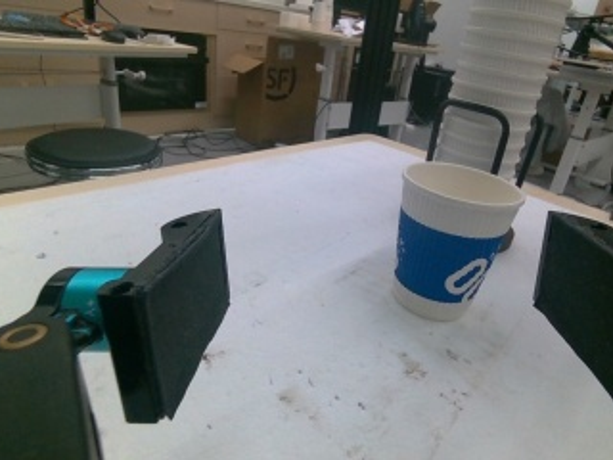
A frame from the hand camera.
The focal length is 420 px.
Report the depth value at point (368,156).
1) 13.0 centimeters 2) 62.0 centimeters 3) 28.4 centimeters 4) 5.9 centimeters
2) 62.0 centimeters
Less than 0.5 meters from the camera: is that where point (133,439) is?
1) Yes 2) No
1) Yes
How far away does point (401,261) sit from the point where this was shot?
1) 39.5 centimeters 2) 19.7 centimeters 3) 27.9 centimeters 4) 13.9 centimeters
3) 27.9 centimeters
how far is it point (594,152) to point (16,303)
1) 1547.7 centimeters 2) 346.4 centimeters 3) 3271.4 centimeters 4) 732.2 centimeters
2) 346.4 centimeters
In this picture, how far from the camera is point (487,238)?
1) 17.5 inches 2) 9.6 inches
2) 9.6 inches
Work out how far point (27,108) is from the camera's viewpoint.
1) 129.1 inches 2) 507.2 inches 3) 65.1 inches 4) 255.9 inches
3) 65.1 inches
